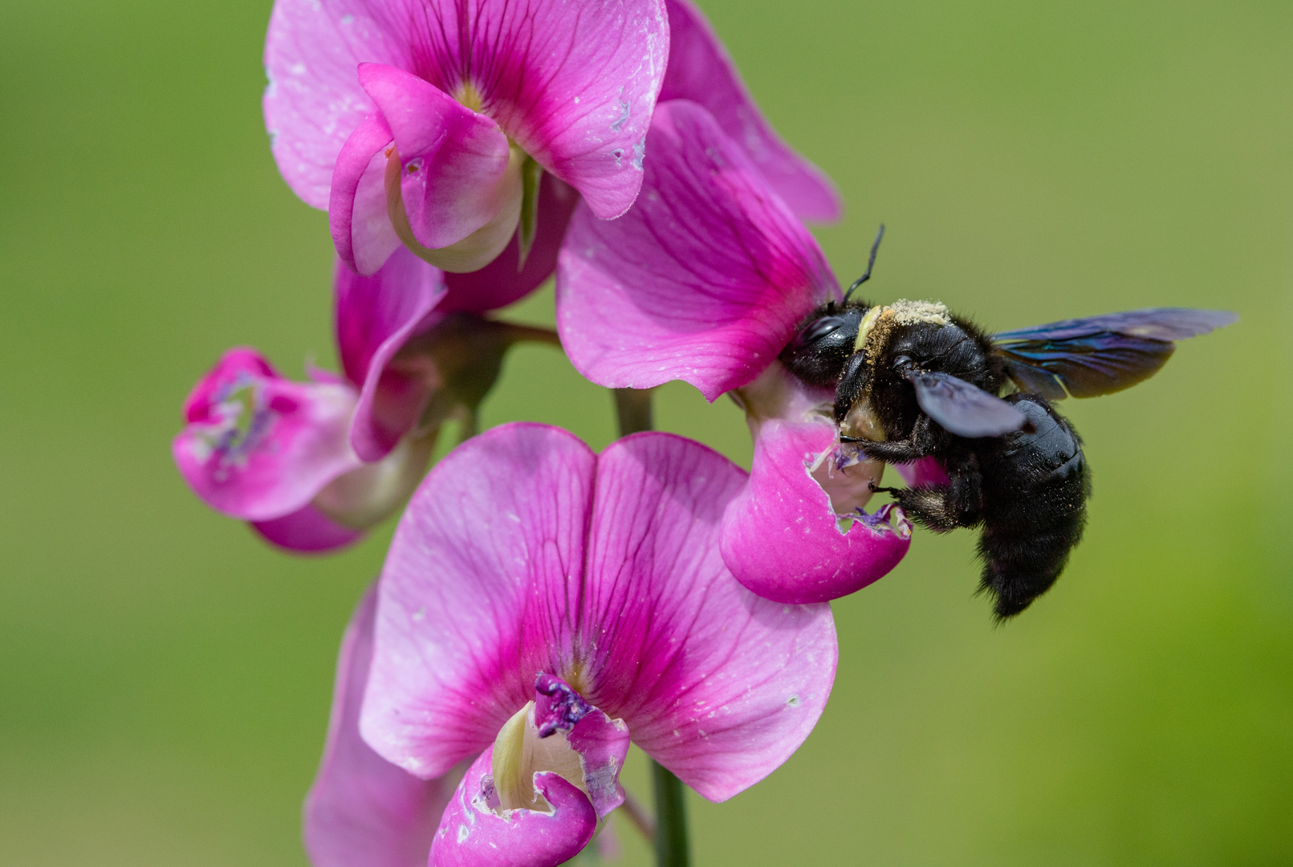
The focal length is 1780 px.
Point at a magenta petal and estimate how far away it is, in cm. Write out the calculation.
Pixel: (590, 611)
Edge pixels: (384, 568), (834, 665)
Span in the image = sqrt((834 - 384)^2 + (665 - 568)^2) = 460 px
Real span ≈ 2.5 cm
Distance from the camera = focal length * real span / span in the image = 1780 * 2.5 / 460 = 9.7 cm
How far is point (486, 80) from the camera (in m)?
0.100
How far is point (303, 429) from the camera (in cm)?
11.9
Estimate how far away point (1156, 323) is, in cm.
11.0
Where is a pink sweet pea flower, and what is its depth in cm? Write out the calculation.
Pixel: (728, 338)
Edge pixels: (658, 109), (840, 594)
Span in the image = sqrt((840 - 658)^2 + (594 - 109)^2) = 518 px
Real span ≈ 2.9 cm
Distance from the camera = focal length * real span / span in the image = 1780 * 2.9 / 518 = 10.0 cm
